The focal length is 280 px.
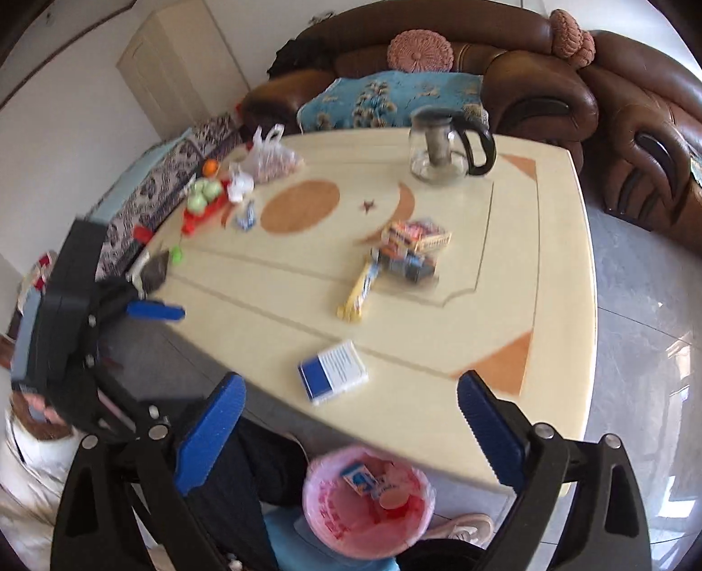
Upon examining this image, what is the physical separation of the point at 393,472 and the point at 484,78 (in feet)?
4.904

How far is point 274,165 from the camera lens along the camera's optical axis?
735mm

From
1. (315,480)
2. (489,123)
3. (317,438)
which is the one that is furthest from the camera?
(489,123)

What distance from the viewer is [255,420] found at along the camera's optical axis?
85.1 centimetres

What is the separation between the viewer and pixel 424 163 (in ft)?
1.796

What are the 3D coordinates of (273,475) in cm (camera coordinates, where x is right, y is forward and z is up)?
(-16.2, 46.1, -39.0)

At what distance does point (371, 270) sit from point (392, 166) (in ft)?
1.088

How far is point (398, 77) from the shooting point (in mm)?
1107

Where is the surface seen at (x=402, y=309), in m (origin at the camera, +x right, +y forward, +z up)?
(0.076, 0.411, -0.036)

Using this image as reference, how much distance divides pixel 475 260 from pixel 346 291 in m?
0.220

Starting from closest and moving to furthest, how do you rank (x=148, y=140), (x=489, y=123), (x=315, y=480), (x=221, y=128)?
(x=315, y=480) < (x=489, y=123) < (x=221, y=128) < (x=148, y=140)

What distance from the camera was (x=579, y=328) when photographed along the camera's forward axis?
30.4cm

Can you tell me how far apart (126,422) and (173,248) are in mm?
730

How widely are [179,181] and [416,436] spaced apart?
2008 mm

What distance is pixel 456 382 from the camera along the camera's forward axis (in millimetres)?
328

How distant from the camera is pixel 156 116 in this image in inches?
87.39

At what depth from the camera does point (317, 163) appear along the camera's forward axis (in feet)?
2.427

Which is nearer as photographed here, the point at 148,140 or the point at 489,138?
the point at 489,138

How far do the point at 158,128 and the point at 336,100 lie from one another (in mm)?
2775

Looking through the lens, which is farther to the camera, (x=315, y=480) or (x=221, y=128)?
(x=221, y=128)

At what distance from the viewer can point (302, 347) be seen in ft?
1.385

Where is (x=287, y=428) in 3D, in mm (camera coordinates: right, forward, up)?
(-208, 809, -464)

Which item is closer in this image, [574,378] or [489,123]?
[574,378]
